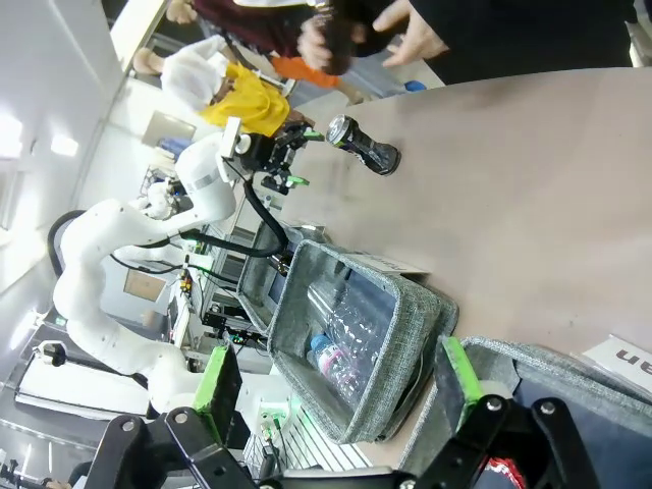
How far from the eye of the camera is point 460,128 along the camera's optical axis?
1.730 ft

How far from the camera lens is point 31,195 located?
2689 mm

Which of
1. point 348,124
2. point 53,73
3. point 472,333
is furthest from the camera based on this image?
point 53,73

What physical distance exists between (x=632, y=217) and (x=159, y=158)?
550.4cm

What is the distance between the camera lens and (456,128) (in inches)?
21.08

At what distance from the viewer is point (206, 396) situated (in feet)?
0.39

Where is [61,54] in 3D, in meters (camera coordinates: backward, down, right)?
(-2.344, -1.749, -2.359)

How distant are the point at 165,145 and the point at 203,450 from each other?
18.371ft

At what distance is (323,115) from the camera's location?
3355mm

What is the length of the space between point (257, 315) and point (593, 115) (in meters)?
0.74

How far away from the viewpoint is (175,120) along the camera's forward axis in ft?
16.16

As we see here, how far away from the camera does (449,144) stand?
541 millimetres

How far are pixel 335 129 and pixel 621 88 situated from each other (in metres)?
0.45

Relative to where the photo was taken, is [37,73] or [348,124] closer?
[348,124]

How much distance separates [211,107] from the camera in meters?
2.23

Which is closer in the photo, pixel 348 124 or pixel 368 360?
pixel 368 360

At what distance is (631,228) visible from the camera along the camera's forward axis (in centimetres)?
27.1

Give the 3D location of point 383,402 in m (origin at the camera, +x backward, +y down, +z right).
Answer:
(-0.411, 0.180, 0.067)

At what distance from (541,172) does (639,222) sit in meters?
0.14

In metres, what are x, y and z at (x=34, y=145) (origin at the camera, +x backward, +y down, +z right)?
(-2.477, -0.949, -2.622)

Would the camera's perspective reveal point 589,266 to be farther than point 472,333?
No

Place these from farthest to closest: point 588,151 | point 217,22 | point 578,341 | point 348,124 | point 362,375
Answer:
point 217,22
point 348,124
point 362,375
point 588,151
point 578,341

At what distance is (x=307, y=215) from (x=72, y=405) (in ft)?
11.19
